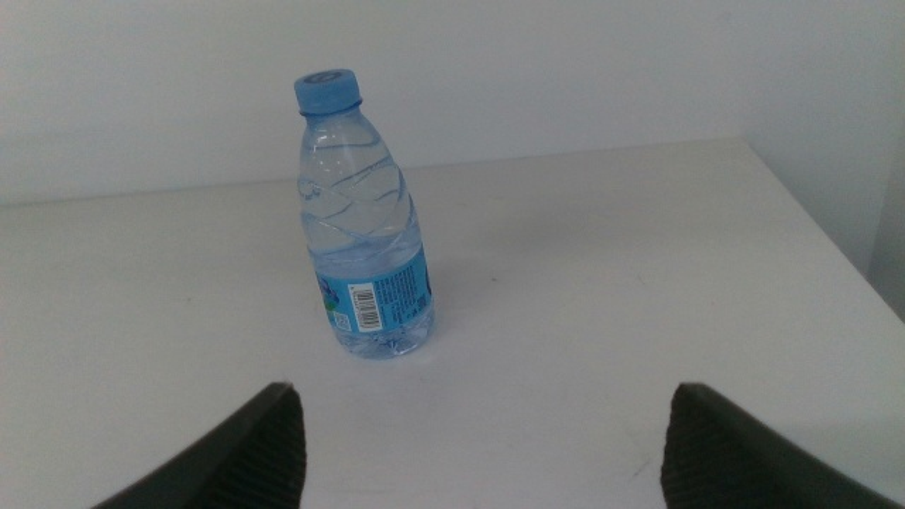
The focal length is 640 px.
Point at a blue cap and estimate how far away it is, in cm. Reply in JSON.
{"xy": [328, 94], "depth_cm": 31.4}
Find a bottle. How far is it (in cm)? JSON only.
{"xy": [359, 219], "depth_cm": 33.9}
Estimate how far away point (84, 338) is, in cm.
45.2
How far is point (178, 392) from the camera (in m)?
0.388
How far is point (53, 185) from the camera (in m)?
0.687
